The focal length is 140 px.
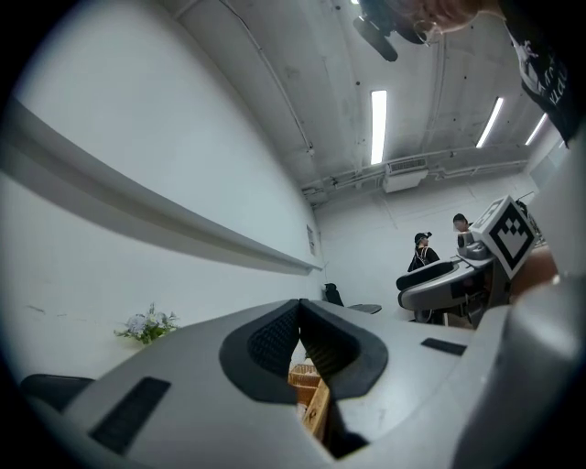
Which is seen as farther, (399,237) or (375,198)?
(375,198)

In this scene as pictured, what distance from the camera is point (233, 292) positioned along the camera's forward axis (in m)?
0.84

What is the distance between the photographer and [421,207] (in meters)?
2.56

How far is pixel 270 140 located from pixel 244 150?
39.48 inches

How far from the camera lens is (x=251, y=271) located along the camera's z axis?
42.28 inches

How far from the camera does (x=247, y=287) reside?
3.234 feet

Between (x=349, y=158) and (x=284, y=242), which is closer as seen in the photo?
(x=284, y=242)

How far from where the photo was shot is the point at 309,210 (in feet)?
10.65

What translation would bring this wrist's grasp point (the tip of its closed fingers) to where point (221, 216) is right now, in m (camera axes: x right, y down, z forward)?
(-0.426, -0.146, 0.604)

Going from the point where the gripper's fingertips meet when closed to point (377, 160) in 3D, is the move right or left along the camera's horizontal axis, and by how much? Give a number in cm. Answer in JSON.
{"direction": "right", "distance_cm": 135.3}

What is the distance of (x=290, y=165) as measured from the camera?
2313 mm

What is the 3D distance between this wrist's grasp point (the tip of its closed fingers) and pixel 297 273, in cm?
192.8

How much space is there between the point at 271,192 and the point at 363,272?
2.49m

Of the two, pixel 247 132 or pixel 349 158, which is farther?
pixel 349 158

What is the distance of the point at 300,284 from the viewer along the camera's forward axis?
1.97 meters

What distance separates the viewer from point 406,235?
2.56 meters

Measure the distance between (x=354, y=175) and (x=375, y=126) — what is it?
138.3 cm

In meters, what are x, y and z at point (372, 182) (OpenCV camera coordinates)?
(1.906, -1.263, 3.091)

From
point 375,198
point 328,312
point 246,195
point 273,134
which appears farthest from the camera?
point 375,198

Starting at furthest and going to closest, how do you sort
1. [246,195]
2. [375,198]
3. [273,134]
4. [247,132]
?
1. [375,198]
2. [273,134]
3. [247,132]
4. [246,195]

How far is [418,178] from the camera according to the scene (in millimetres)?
2346

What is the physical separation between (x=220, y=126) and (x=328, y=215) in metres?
3.00

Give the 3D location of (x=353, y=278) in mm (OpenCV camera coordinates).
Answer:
(1246, 987, 2765)

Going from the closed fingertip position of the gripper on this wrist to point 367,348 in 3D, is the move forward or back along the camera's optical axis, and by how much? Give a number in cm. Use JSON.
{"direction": "back", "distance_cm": 6.6}

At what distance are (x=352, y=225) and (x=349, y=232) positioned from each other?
0.567 feet

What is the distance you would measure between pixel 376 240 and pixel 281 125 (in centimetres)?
285.2

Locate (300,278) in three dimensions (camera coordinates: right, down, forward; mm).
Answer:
(73, 694, 2026)
